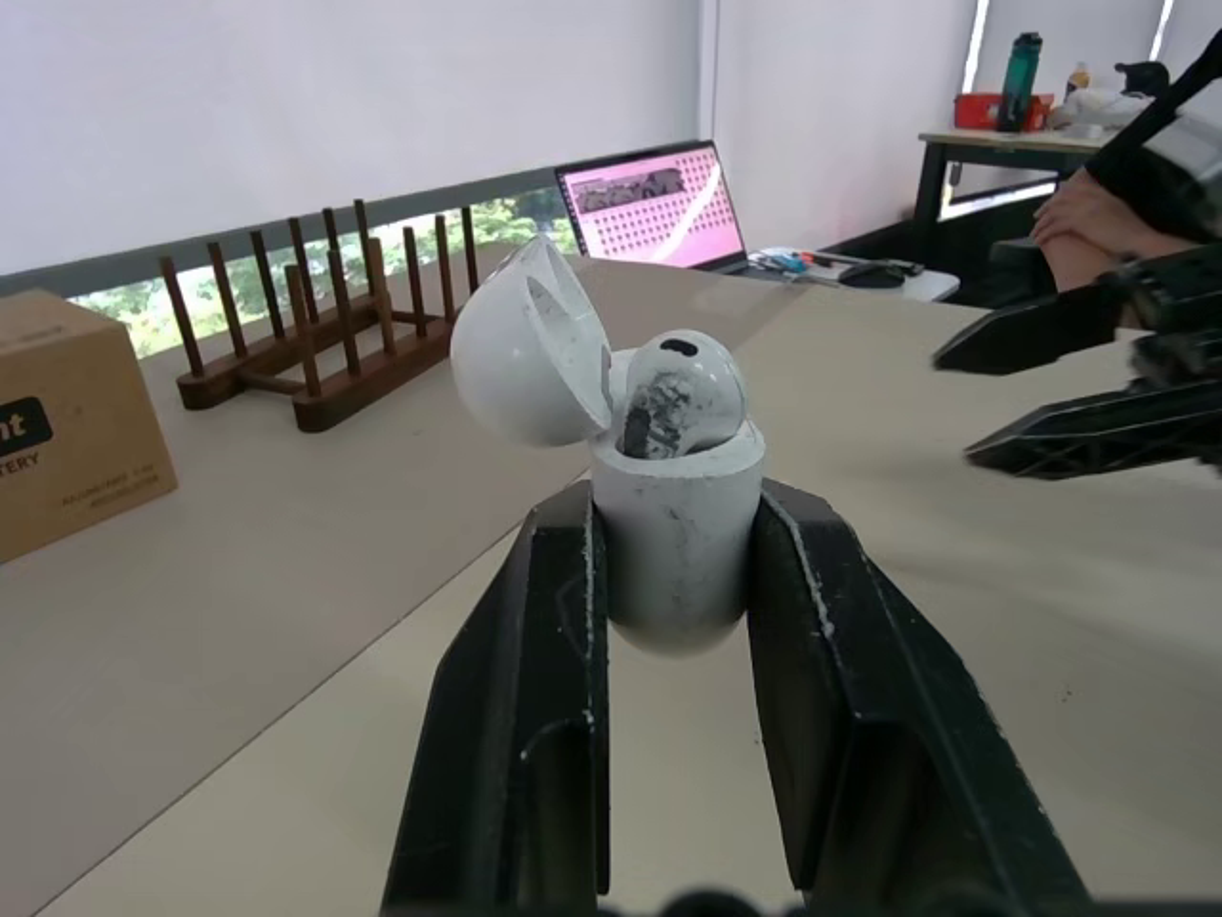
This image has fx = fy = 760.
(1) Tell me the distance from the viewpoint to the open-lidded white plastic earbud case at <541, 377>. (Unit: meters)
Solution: Approx. 0.080 meters
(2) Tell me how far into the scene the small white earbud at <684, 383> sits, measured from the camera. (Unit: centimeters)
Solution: Approx. 8.4 centimeters
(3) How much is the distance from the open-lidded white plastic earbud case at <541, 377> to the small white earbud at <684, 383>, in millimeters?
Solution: Approx. 16 millimeters
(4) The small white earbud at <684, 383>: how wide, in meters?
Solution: Approx. 0.013 meters
